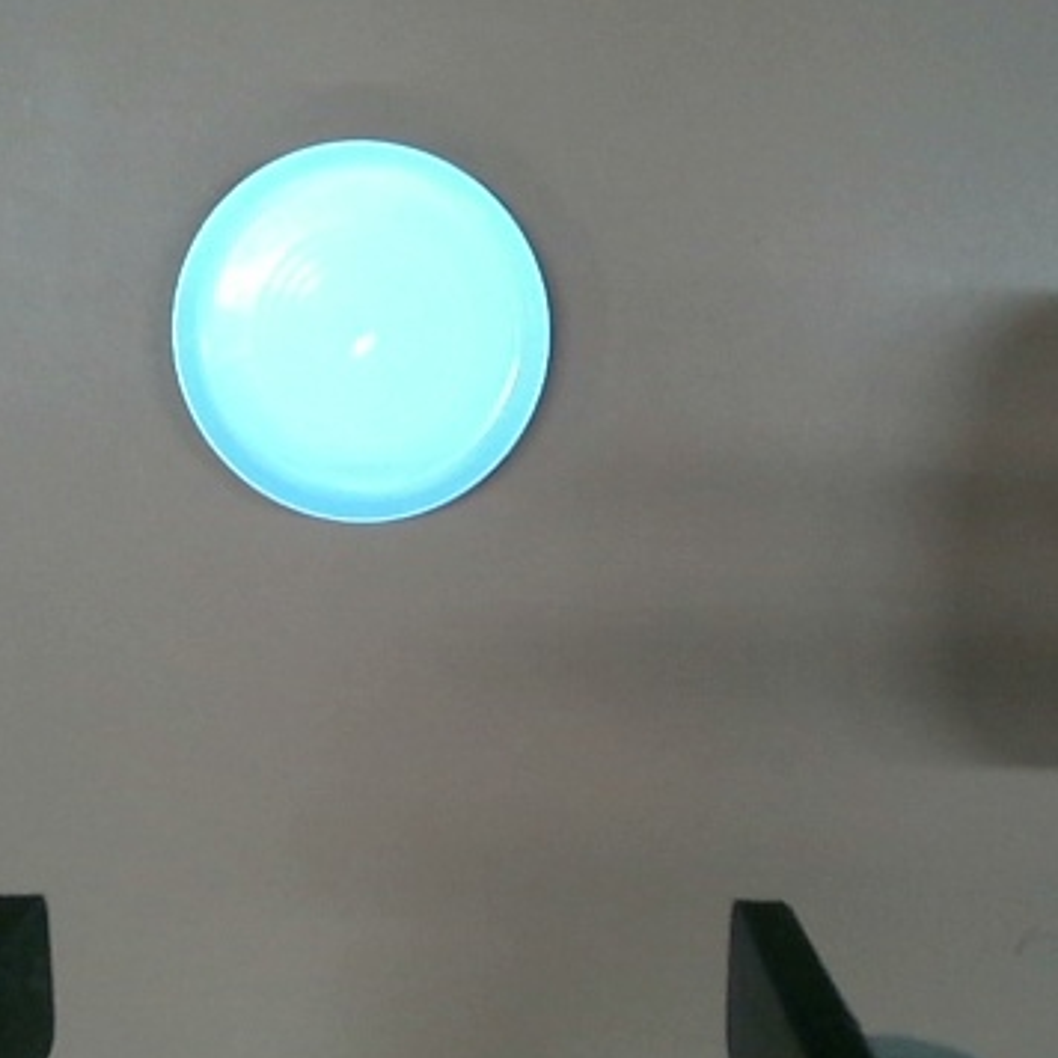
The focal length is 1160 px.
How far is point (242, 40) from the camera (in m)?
0.57
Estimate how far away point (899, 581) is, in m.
0.62
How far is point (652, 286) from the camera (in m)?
0.59
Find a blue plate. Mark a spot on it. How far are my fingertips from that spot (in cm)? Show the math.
Where the fingertips would meet: pixel (388, 965), depth ≈ 16.4 cm
Blue plate: pixel (364, 310), depth ≈ 57.9 cm
Ahead = object depth - fingertip depth = 57.9 - 16.4 = 41.5 cm
Right of the fingertips ≈ -3.8 cm
Down from the fingertips ≈ -17.2 cm
Total distance = √(ahead² + right² + down²) = √(41.5² + (-3.8)² + (-17.2)²) = 45.1 cm
